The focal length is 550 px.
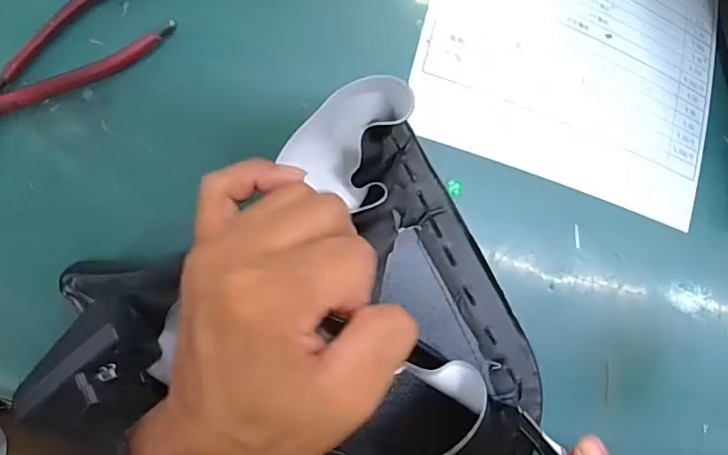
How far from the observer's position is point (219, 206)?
7.89 inches

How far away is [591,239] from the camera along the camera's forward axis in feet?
1.019

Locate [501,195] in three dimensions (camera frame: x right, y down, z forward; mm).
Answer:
(77, -19, 300)

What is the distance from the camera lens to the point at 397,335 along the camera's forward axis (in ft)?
0.568

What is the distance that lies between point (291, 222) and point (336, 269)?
2.2 cm

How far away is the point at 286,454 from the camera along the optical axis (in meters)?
0.165

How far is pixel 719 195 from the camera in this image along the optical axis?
324mm

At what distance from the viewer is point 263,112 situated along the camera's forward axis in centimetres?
27.8

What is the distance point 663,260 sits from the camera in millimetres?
318

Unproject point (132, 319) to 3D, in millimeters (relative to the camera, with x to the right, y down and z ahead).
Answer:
(-99, 38, 217)

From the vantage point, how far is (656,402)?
322 mm

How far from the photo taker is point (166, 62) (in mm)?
270

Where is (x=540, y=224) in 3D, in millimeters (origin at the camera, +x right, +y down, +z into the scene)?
(102, -3, 305)

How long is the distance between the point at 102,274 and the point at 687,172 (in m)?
0.355
